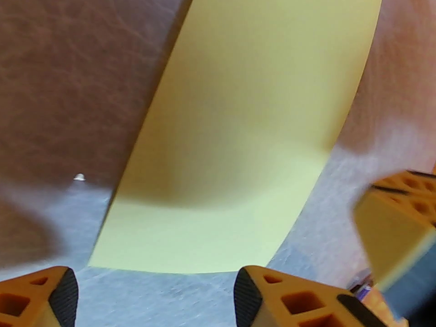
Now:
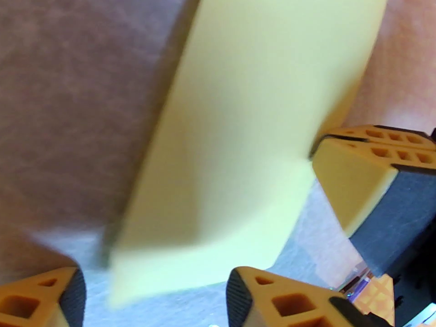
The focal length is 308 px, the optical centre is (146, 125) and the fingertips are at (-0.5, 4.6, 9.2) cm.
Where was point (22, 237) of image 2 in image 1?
[29, 214]
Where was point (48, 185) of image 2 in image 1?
[55, 166]
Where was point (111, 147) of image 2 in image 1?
[111, 136]
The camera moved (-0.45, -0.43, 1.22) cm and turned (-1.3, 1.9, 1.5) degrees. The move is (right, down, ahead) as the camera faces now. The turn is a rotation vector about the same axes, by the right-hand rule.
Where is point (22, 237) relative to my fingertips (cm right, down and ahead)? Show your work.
In image 1: (29, 214)
Lens distortion: too large to triangulate
Depth: about 7.7 cm
Right of the camera: about -3.5 cm
Down from the camera: about 3.2 cm
From the fingertips = (right, down, depth) - fingertips = (-3.5, 3.2, 7.7) - (-0.5, 4.6, 9.2) = (-3.0, -1.4, -1.5) cm
Is that point where the fingertips would close? no
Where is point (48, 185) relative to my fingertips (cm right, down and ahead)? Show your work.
In image 1: (55, 166)
Lens distortion: small, but the shift is too small to rely on once the turn is undone
Depth: about 7.5 cm
Right of the camera = (x - centre x) * depth / focal length = (48 - 146) * 7.5 / 308 = -2.4 cm
Down from the camera = (y - centre y) * depth / focal length = (185 - 125) * 7.5 / 308 = 1.5 cm
From the fingertips = (right, down, depth) - fingertips = (-2.4, 1.5, 7.5) - (-0.5, 4.6, 9.2) = (-1.9, -3.1, -1.7) cm
Is that point where the fingertips would close? no
